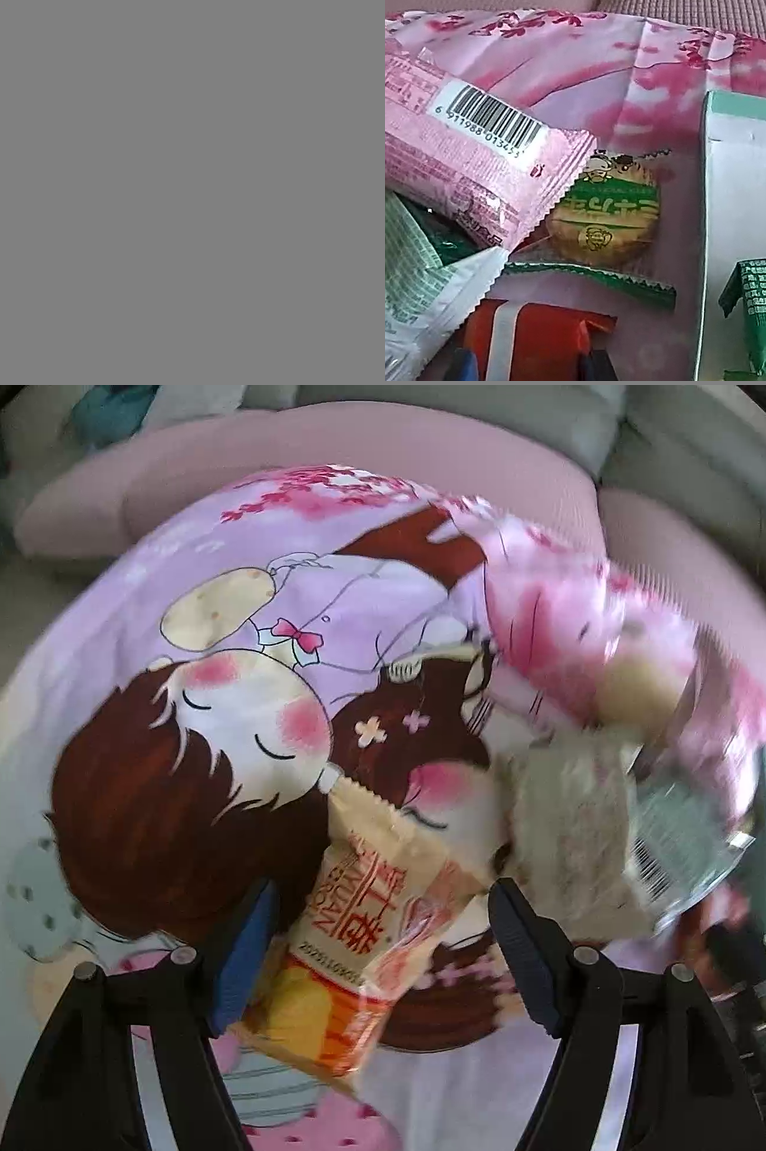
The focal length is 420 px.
- the pink barcode packet seen at x=443, y=154 depth from viewpoint (centimeters): 14
- pixel x=568, y=181 depth from viewpoint (centimeters): 16
- the round cookie seen at x=605, y=215 depth from viewpoint (centimeters): 16
- the green-white packet seen at x=402, y=289 depth from viewpoint (centimeters): 12
- pixel x=606, y=28 depth from viewpoint (centimeters): 31
- pixel x=542, y=305 depth from viewpoint (centimeters): 13
- camera proximity pixel x=542, y=32 vs pixel x=419, y=305: pixel x=419, y=305
- range to pixel x=569, y=94 (centimeters): 25
